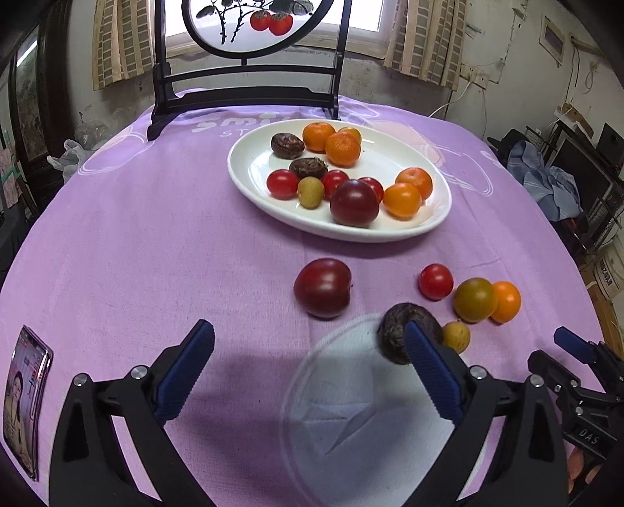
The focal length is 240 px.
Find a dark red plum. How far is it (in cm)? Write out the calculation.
Location: (323, 288)
Edge pixels: (319, 318), (325, 258)
Apparent size = sqrt((325 - 319)**2 + (318 - 258)**2) = 60 px
Physical size ~ 3.9 cm
Depth = focal length * physical size / apparent size = 240 * 3.9 / 60 = 15.6 cm
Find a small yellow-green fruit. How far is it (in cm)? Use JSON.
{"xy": [457, 336], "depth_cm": 14.0}
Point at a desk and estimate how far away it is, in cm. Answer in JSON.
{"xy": [137, 242], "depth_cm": 18.8}
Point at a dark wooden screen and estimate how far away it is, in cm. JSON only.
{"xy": [250, 97], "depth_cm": 37.5}
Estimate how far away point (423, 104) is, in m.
0.881
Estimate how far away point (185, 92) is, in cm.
45.8
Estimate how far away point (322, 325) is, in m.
0.163
